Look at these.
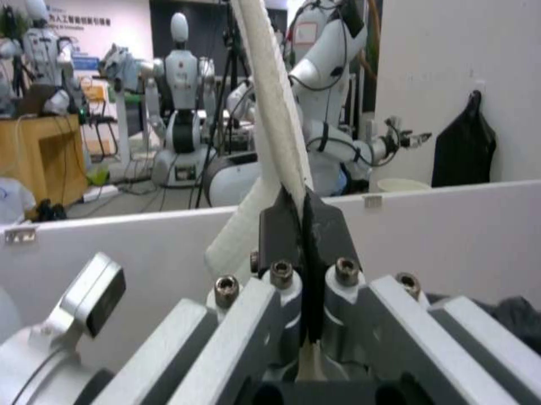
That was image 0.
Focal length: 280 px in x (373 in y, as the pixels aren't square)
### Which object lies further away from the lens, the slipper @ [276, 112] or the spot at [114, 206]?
The spot at [114, 206].

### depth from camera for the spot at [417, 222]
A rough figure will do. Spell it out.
Sixty-six centimetres.

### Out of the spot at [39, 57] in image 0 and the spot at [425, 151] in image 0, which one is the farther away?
The spot at [39, 57] in image 0.

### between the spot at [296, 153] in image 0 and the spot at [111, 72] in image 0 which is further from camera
The spot at [111, 72] in image 0.

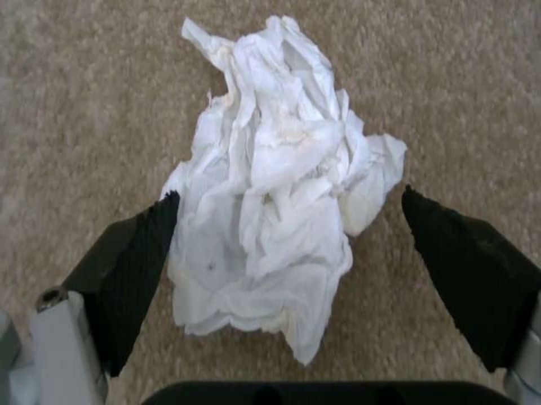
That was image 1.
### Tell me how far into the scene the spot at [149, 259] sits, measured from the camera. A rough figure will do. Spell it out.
Nine centimetres.

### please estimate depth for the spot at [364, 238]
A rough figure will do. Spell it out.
Twelve centimetres.

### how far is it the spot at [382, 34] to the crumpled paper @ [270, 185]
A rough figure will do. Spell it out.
Nine centimetres.

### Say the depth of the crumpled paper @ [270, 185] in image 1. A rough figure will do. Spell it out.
Eleven centimetres.

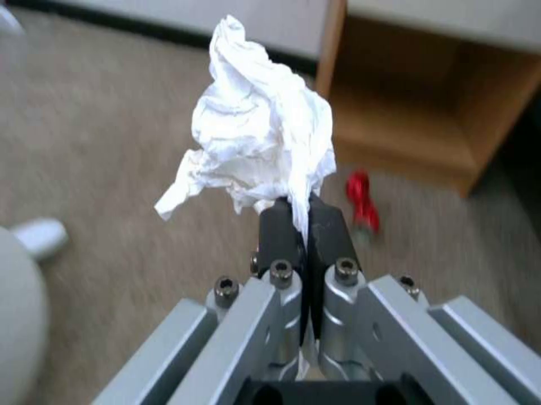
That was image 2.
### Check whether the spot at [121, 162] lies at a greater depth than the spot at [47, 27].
No.

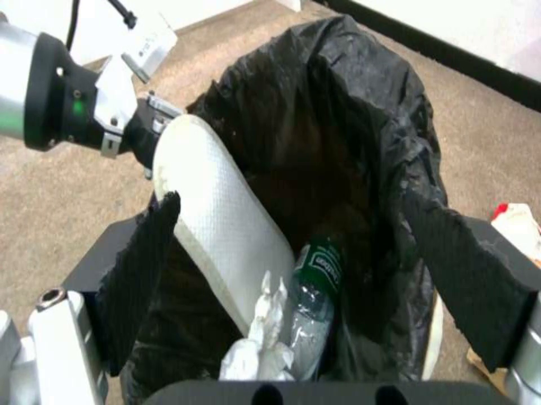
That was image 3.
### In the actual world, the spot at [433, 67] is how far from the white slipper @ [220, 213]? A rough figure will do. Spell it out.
Ninety-one centimetres.

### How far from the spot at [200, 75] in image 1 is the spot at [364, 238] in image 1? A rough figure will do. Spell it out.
Ten centimetres.

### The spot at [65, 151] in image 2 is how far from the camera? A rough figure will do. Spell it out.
Sixty-three centimetres.

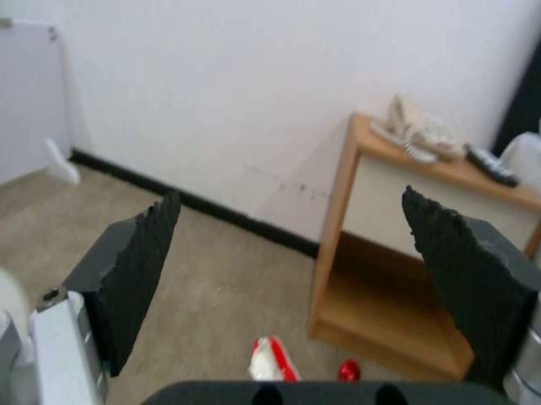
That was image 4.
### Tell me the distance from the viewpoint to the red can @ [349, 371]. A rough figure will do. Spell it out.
Sixty-seven centimetres.

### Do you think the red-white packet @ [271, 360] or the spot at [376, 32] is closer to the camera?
The red-white packet @ [271, 360].

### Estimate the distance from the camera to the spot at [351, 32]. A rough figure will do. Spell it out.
Seventy-eight centimetres.

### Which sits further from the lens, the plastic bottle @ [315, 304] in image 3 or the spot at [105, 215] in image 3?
The spot at [105, 215] in image 3.

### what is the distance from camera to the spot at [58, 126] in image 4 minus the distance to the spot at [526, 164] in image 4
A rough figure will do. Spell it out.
Forty-one centimetres.

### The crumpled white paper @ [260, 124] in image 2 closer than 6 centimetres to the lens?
No.

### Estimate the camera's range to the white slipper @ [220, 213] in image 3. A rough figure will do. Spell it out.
Twenty-two centimetres.

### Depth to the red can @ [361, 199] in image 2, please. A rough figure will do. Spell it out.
Fifty-eight centimetres.

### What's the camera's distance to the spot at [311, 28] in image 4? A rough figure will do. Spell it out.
Eighty centimetres.

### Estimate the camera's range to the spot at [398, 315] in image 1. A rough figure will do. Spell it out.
Twelve centimetres.

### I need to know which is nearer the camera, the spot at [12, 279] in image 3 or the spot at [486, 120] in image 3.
The spot at [12, 279] in image 3.

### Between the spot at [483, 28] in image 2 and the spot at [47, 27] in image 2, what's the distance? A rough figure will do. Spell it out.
One hundred twenty-one centimetres.

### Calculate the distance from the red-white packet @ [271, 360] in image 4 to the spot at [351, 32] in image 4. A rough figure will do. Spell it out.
Seventy centimetres.

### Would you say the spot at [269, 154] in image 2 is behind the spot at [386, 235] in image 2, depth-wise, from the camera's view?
No.

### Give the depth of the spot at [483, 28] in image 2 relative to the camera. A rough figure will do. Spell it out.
Forty-six centimetres.

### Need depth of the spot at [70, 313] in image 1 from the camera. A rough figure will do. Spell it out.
Six centimetres.

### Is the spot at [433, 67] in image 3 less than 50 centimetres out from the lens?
No.

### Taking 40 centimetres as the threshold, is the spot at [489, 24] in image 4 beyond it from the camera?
Yes.

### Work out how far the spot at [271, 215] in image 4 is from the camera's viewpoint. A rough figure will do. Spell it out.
One hundred two centimetres.

